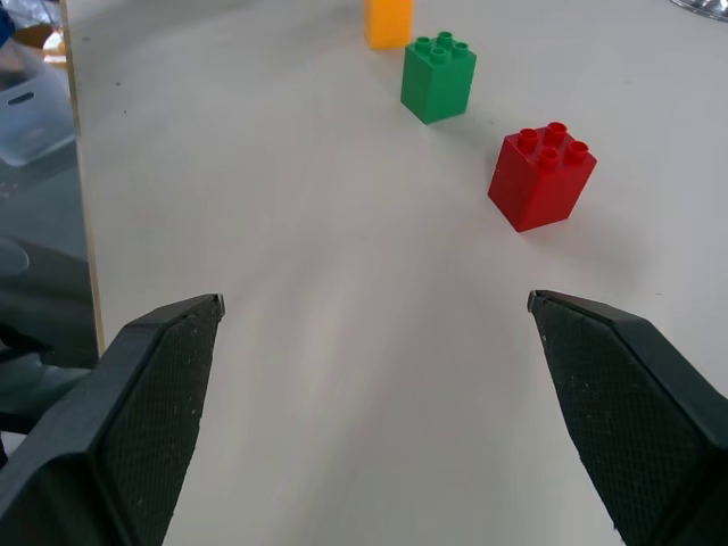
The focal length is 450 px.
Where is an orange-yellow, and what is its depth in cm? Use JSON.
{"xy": [389, 22], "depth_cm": 33.1}
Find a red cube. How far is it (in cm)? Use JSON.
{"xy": [544, 174], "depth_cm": 20.2}
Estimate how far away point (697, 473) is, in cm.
5.7
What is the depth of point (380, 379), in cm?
17.7
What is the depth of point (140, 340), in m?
0.07
